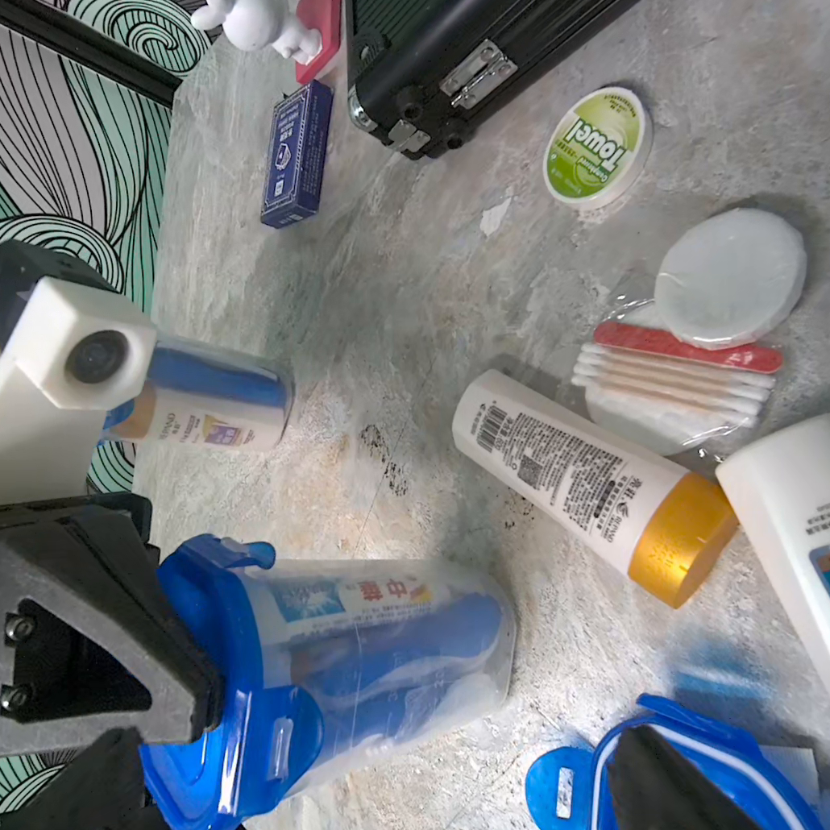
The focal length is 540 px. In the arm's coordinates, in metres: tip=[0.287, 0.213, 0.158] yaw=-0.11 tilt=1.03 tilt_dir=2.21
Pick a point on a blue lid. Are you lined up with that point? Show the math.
Blue lid: at (218, 780)
Going straight down, the gripper lands at: (694, 665)
Error right in the image ≈ -0.077 m
Error up in the image ≈ -0.025 m
Image right, in the arm's axes = (cos(yaw), sin(yaw)) = (cos(-0.11), sin(-0.11)) = (0.994, -0.110)
Image up, in the arm's axes = (-sin(yaw), cos(yaw)) = (0.110, 0.994)
Move = error right × image right + error up × image up = -0.077 × (0.994, -0.110) + (-0.025) × (0.110, 0.994) = (-0.079, -0.016) m
Target = tip + move = (0.287, 0.213) + (-0.079, -0.016) = (0.208, 0.197) m
Length of the move = √((-0.079)² + (-0.016)²) = 0.081 m
Lined up (within 0.02 m)? 0.081 ≥ 0.02, so no
